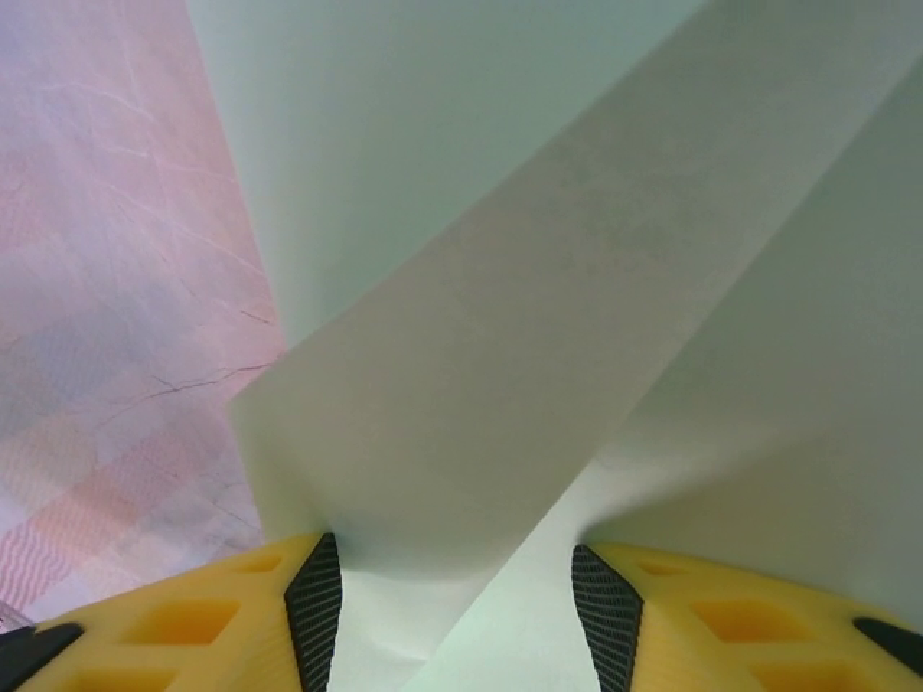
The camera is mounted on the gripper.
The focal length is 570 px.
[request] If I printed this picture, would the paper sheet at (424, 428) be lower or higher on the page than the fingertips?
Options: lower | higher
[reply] higher
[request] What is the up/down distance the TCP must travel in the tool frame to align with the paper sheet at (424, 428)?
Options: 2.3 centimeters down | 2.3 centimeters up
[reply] 2.3 centimeters up
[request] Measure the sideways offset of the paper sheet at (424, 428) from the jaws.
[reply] 0.6 centimeters left
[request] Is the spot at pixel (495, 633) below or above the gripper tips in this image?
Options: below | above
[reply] below
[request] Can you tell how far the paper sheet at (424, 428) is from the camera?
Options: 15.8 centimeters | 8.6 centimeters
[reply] 8.6 centimeters
